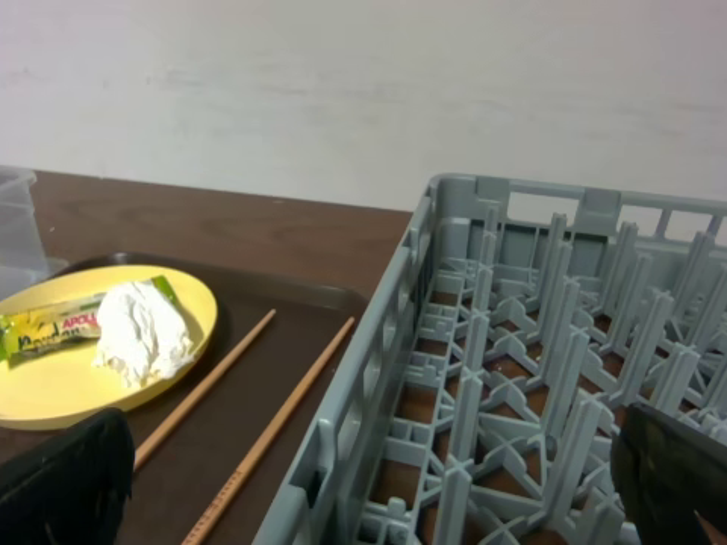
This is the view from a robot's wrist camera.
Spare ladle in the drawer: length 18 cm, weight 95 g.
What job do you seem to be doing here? It looks like I'm clearing a used meal tray and loading dishes into the rack.
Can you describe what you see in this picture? A dark tray holding a yellow plate with a wrapper and a crumpled white tissue, plus a pair of chopsticks, sits on a brown table beside a grey plastic rack with upright prongs.
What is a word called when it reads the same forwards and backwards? It is called a palindrome.
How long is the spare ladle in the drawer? 18 cm
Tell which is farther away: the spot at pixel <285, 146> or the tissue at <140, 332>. The spot at pixel <285, 146> lies farther out.
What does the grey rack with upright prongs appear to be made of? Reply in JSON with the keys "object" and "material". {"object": "grey rack", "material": "plastic"}
